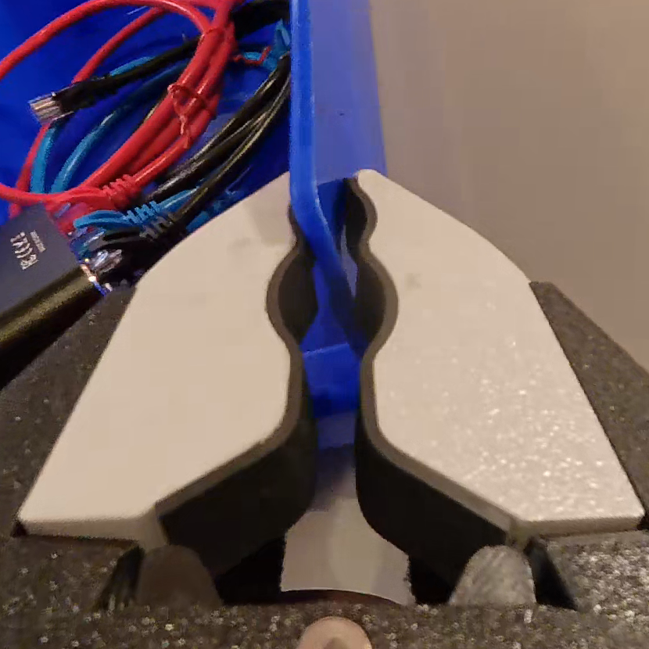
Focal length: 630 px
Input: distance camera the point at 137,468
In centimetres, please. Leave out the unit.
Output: 7.2
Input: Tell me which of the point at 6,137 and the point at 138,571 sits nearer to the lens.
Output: point at 138,571
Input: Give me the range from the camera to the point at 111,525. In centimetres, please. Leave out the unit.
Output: 6.7
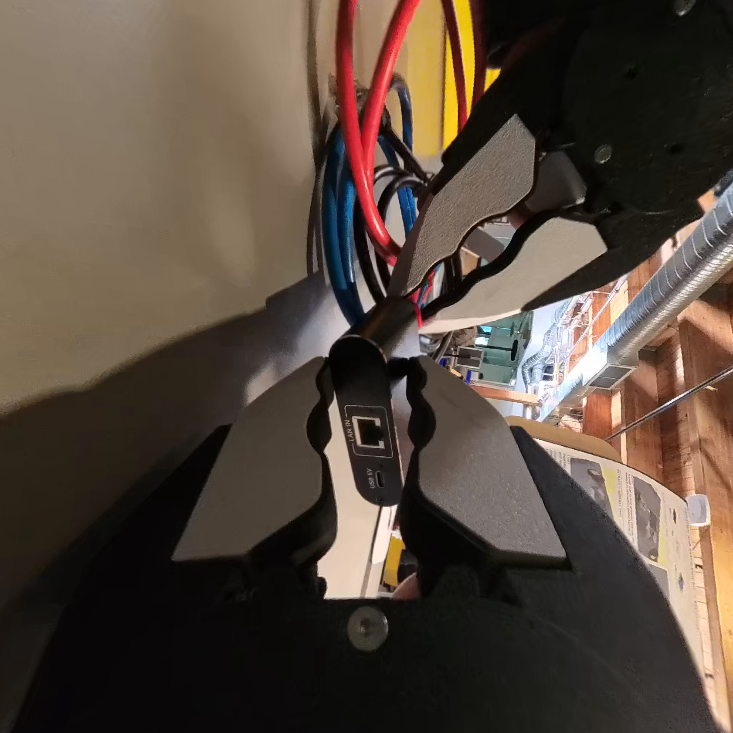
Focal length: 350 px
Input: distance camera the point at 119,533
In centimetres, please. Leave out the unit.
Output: 6.6
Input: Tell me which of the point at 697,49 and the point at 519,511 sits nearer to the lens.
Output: point at 519,511
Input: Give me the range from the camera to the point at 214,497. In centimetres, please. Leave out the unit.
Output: 7.3
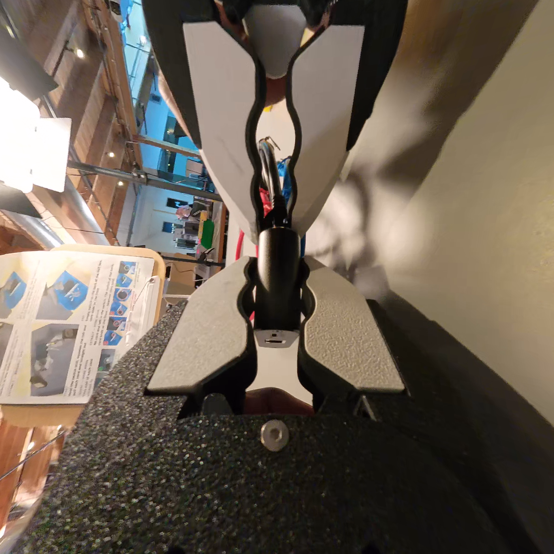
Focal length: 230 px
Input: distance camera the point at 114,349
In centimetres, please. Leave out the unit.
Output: 44.9
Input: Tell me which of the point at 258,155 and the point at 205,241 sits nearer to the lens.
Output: point at 258,155
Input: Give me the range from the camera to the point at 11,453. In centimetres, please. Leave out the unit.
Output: 370.8
